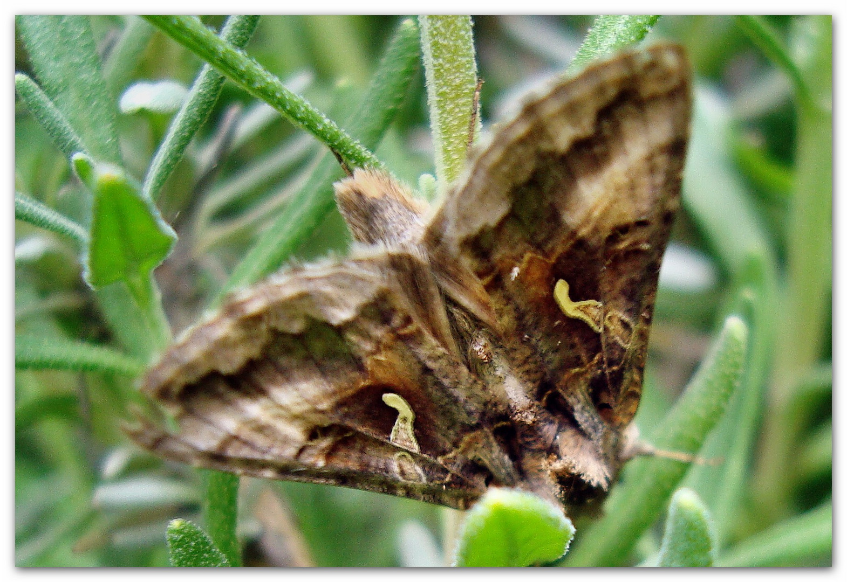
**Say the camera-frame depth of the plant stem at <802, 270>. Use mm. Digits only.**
62

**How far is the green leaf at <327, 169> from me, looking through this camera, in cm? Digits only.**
4.8

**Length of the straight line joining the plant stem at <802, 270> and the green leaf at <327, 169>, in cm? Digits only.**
3.1

